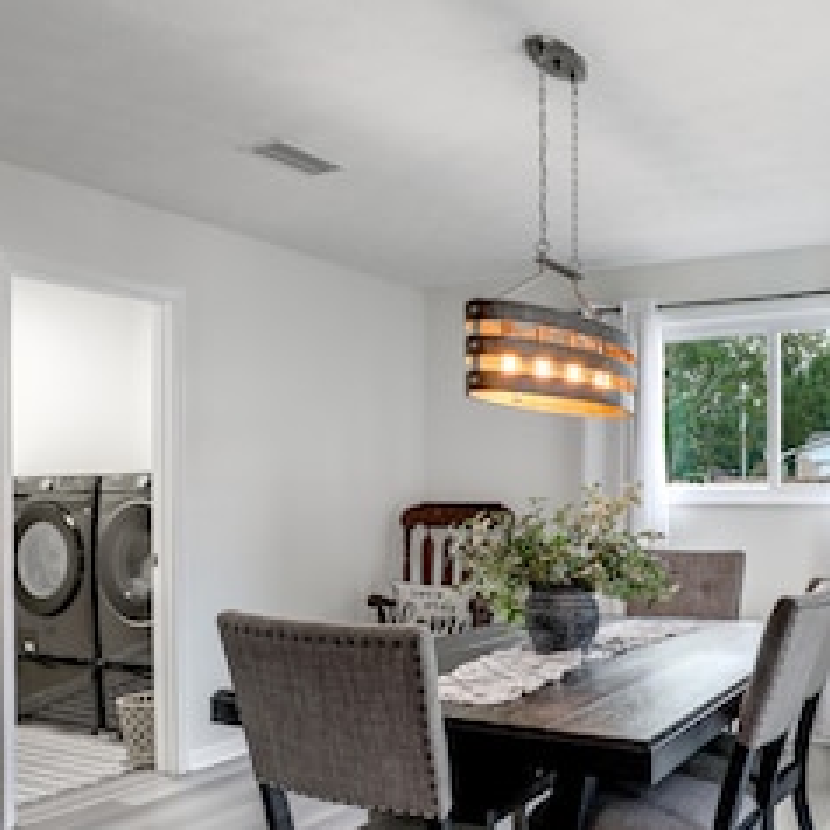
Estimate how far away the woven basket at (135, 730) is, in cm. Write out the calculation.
Endpoints: (134, 691), (135, 770)
True size ~ 35.0 cm
Size in pixels = sqrt((135 - 134)**2 + (770 - 691)**2) = 79 px
Focal length ~ 1040 px
Distance = focal length * true size / size in pixels = 1040 * 35.0 / 79 = 460.8 cm
